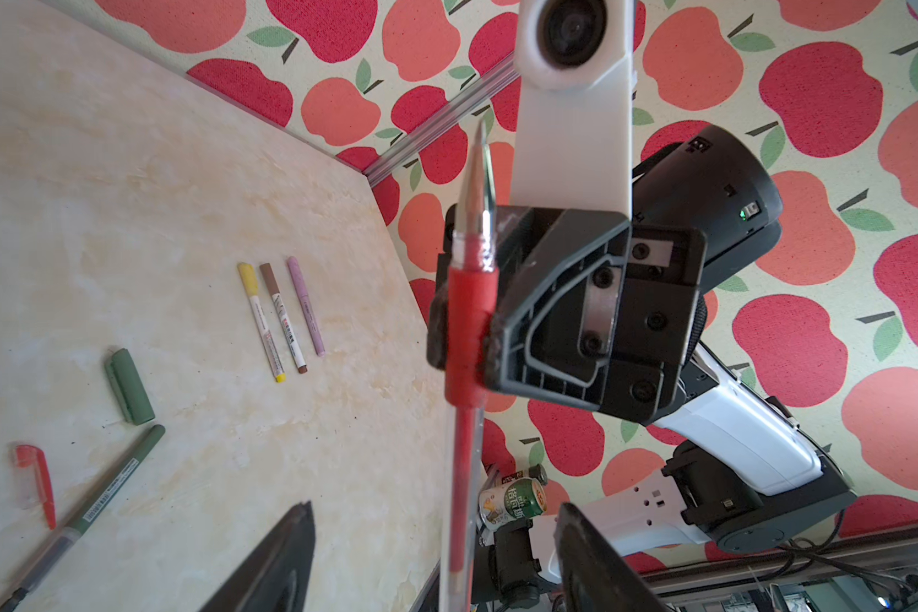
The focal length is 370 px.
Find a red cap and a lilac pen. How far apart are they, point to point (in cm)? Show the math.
Red cap: pixel (31, 474), depth ~ 23.3 cm
Lilac pen: pixel (306, 305), depth ~ 50.8 cm
Difference across the image ~ 12.8 cm
Depth difference = 50.8 - 23.3 = 27.5 cm
Straight-line distance = sqrt(difference across the image**2 + depth difference**2) = sqrt(12.8**2 + 27.5**2) = 30.3 cm
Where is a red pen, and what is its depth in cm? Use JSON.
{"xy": [465, 328], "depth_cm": 7.9}
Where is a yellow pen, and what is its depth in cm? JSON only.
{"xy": [259, 320], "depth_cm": 43.0}
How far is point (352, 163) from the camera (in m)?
0.906
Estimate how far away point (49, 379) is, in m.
0.259
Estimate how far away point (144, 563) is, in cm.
26.1
